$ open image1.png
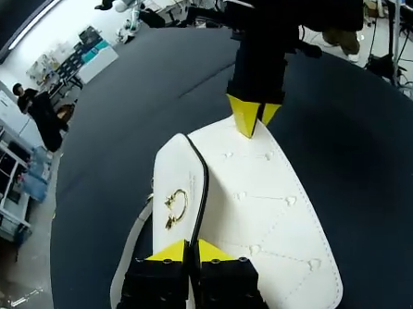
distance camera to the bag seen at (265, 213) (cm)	14
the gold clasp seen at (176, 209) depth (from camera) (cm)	16
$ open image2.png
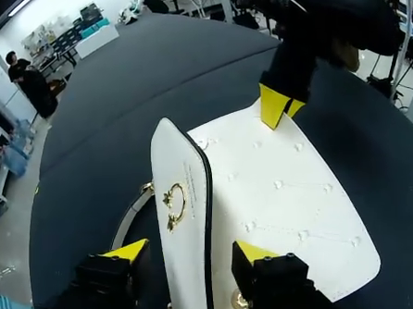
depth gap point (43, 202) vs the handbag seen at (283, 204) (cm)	14
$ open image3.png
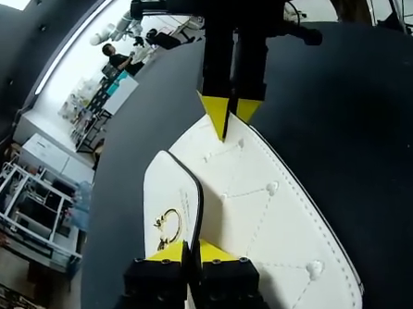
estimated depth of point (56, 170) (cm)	338
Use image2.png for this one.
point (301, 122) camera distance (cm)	25
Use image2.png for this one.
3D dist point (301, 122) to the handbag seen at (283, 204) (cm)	15
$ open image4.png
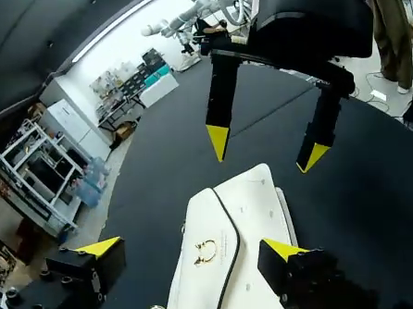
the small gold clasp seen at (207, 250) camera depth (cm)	20
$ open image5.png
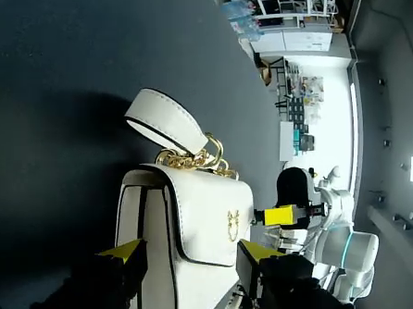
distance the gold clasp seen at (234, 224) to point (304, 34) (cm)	450
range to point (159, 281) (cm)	10
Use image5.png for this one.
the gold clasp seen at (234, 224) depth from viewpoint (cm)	20
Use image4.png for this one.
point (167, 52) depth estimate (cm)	461
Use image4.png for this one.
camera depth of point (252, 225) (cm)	20
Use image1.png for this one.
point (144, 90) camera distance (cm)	52
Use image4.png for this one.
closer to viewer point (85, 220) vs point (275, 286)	point (275, 286)
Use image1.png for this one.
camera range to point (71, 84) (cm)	377
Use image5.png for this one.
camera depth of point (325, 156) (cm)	393
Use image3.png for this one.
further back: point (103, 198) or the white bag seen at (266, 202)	point (103, 198)
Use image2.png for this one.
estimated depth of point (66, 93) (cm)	65
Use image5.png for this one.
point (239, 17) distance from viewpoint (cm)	259
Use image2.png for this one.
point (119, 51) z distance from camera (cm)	77
